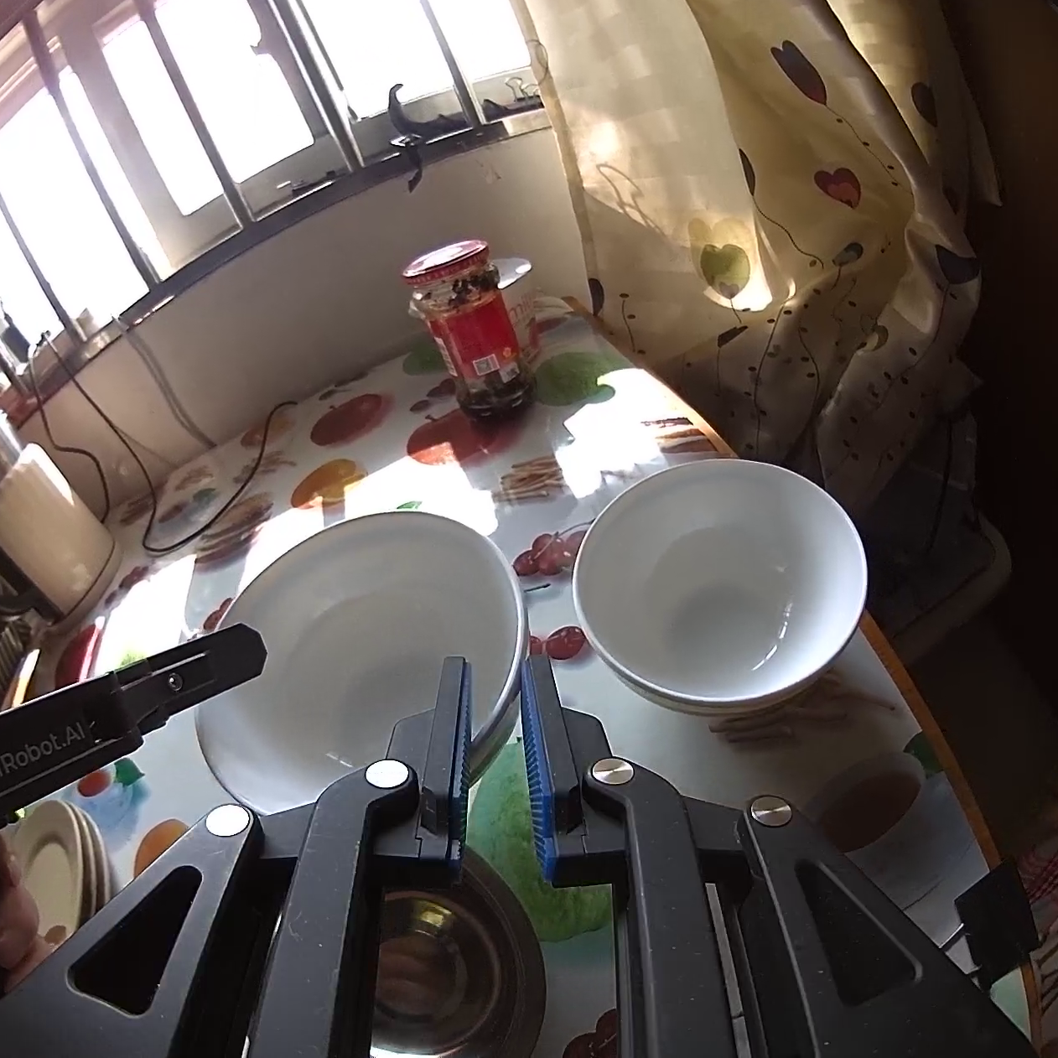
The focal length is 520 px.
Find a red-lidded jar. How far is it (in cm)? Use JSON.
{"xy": [458, 298], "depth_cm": 32.4}
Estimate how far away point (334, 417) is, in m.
0.512
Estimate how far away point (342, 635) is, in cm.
17.2
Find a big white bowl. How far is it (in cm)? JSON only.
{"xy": [719, 583], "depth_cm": 20.6}
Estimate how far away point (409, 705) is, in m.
0.156
